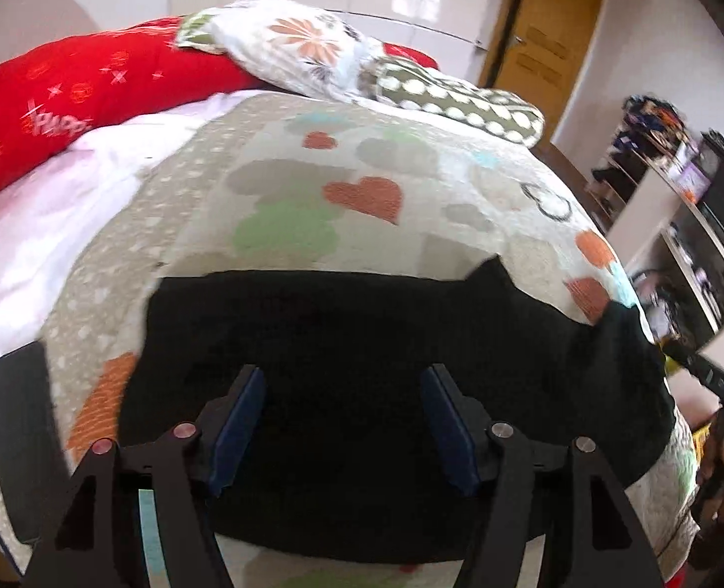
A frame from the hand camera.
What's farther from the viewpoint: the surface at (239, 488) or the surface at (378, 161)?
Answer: The surface at (378, 161) lies farther out.
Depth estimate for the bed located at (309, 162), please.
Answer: It's roughly 35.8 centimetres from the lens.
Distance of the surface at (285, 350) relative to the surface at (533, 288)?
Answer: It's about 25.7 centimetres.
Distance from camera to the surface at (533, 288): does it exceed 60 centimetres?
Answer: No
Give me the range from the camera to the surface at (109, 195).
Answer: It's roughly 26.1 centimetres from the lens.
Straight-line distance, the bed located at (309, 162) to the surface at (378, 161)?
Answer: roughly 9.4 centimetres
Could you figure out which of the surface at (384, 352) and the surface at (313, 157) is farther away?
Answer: the surface at (313, 157)
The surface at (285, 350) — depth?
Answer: Close to 17.3 centimetres.
